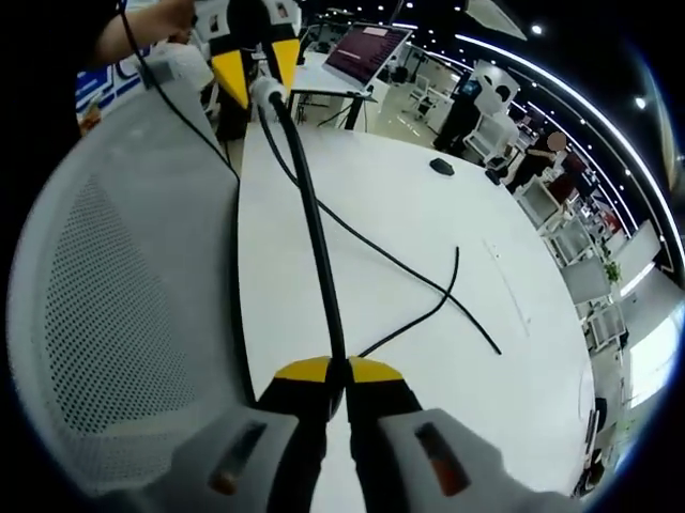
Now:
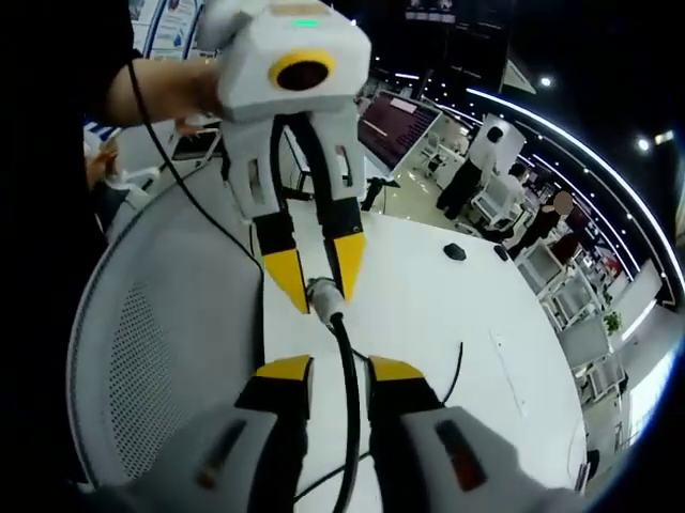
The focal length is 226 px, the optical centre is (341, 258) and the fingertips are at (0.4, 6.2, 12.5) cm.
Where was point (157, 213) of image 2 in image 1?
[128, 112]
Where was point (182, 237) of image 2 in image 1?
[153, 140]
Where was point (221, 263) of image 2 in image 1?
[195, 171]
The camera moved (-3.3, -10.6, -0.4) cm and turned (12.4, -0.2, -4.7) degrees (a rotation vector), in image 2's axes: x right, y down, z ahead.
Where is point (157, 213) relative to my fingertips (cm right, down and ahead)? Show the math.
Match in image 1: (128, 112)
Lens distortion: too large to triangulate
Depth ≈ 15.8 cm
Right of the camera ≈ -17.3 cm
Down from the camera ≈ -4.3 cm
From the fingertips = (right, down, depth) − fingertips = (-17.3, -4.3, 15.8) − (0.4, 6.2, 12.5) = (-17.7, -10.5, 3.3) cm
Would the fingertips close on that exact spot? no
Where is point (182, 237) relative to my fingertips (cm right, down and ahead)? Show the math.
Match in image 1: (153, 140)
Lens distortion: too large to triangulate
Depth ≈ 19.5 cm
Right of the camera ≈ -16.7 cm
Down from the camera ≈ -2.2 cm
From the fingertips = (right, down, depth) − fingertips = (-16.7, -2.2, 19.5) − (0.4, 6.2, 12.5) = (-17.1, -8.4, 7.0) cm
Would the fingertips close on that exact spot? no
